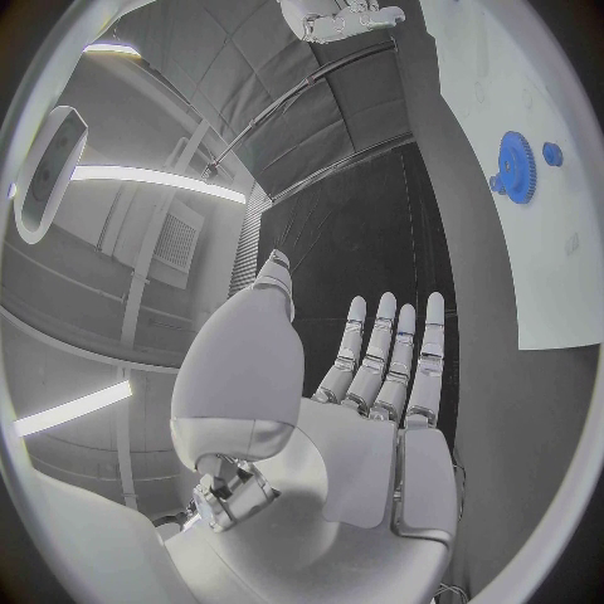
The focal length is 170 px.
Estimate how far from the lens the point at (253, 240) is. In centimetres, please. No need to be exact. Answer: 162
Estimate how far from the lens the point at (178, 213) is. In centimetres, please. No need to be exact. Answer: 164
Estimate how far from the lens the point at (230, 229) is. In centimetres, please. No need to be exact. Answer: 216
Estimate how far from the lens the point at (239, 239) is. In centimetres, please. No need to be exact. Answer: 204
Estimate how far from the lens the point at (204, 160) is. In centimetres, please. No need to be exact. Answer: 192
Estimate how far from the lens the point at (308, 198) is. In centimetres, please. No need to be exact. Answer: 114
